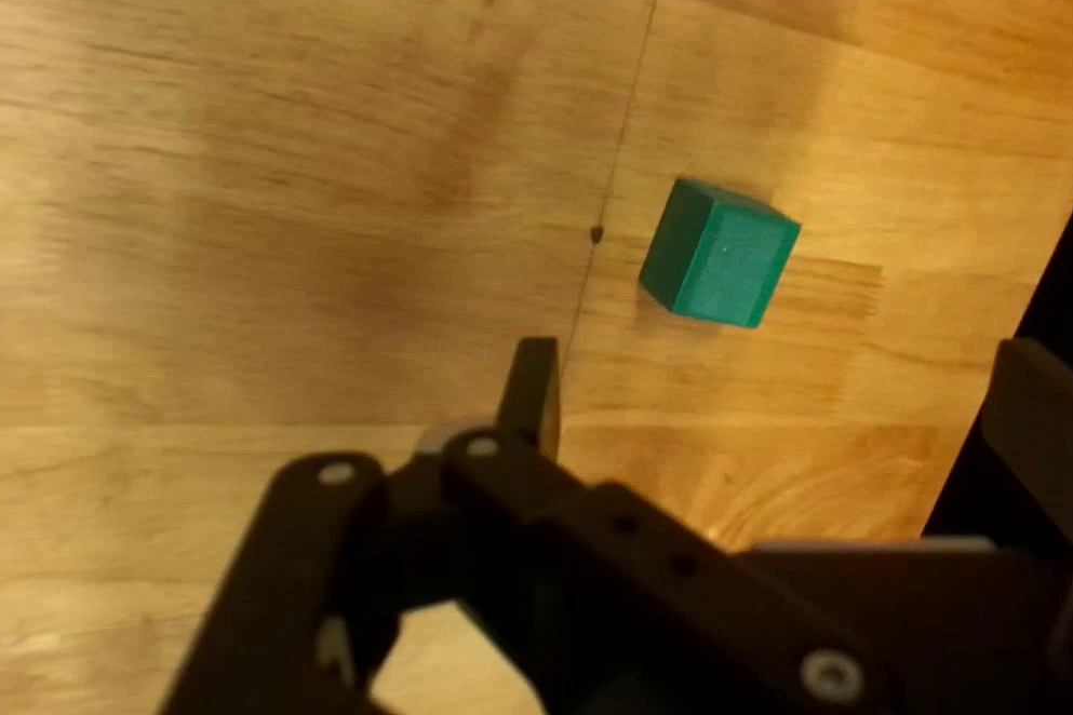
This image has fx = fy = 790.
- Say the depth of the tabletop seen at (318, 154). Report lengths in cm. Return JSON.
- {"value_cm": 25.6}
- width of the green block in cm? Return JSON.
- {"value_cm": 5.3}
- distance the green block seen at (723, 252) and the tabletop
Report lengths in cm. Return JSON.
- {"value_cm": 14.5}
